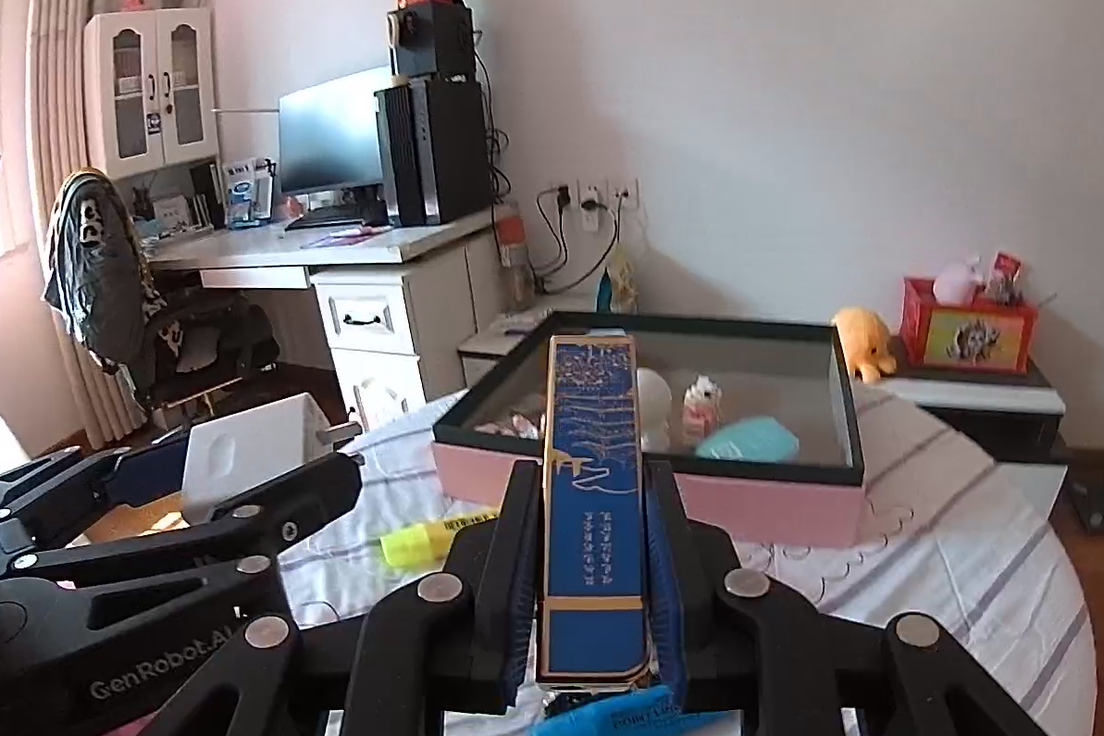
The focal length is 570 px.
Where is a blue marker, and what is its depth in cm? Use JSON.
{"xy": [607, 727], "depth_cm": 20.2}
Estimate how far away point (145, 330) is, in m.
1.336
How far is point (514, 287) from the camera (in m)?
1.602
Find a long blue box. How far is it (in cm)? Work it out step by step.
Location: (593, 500)
Endpoints: (545, 507), (644, 509)
Apparent size = √((644 − 545)² + (509 − 507)²) = 99 px
Real size ≈ 1.8 cm
Depth = focal length × real size / apparent size = 570 × 1.8 / 99 = 10.4 cm
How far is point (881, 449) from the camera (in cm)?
39.9
